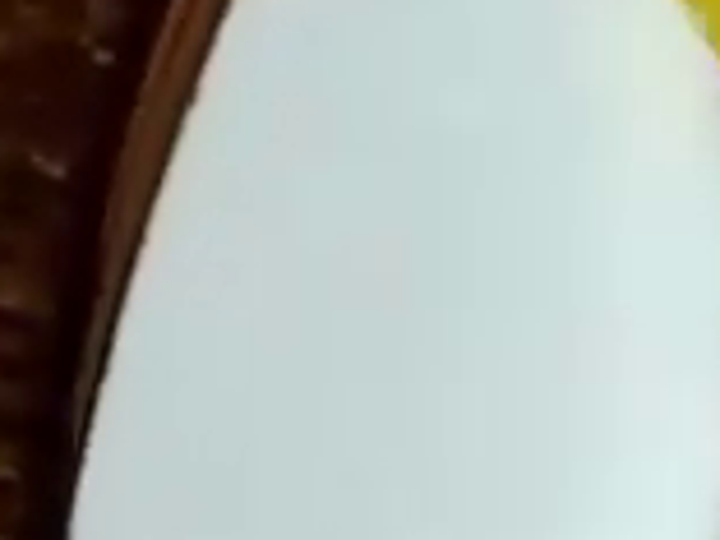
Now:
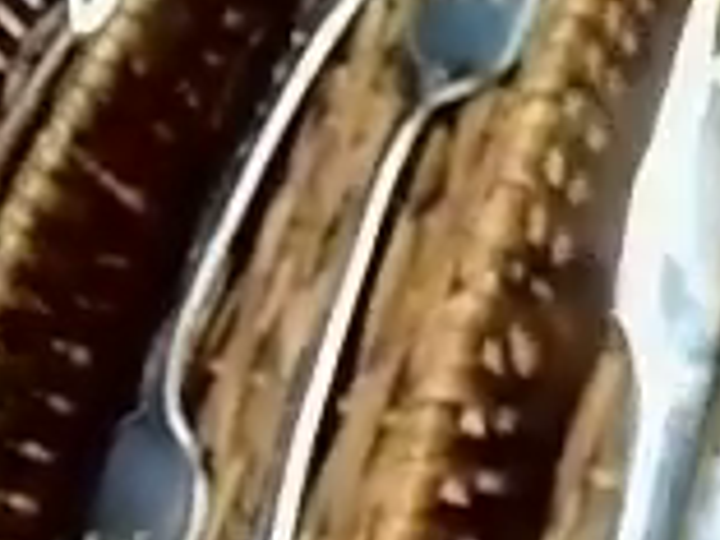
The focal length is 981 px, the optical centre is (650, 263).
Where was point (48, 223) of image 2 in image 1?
out of view
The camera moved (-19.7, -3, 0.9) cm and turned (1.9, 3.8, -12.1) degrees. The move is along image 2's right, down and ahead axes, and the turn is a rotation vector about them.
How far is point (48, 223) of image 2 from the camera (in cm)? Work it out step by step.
Match in image 1: out of view, so can't triangulate
Estimated depth ≈ 14.0 cm
